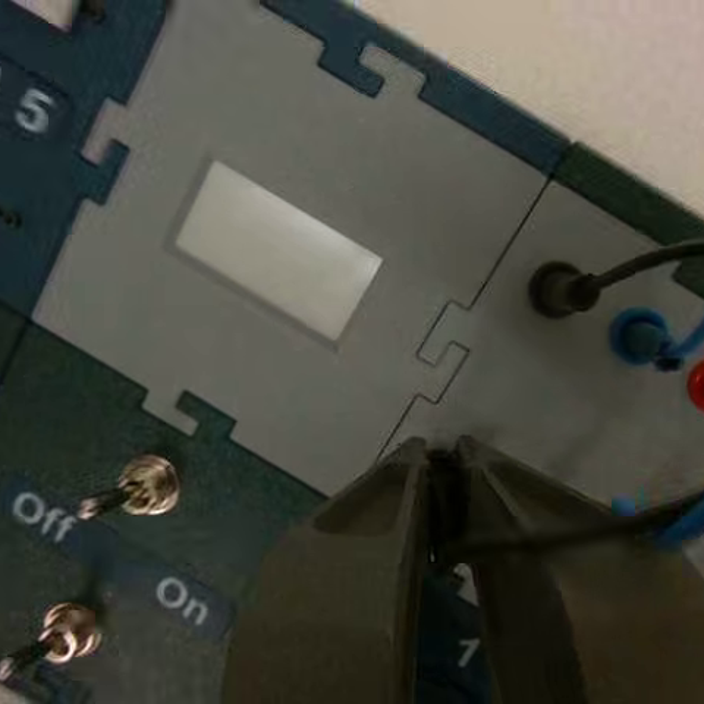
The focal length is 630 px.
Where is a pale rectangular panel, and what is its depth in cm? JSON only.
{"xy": [279, 254], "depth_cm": 15.8}
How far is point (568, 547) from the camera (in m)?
0.08
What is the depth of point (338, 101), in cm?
15.1
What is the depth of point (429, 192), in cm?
15.3
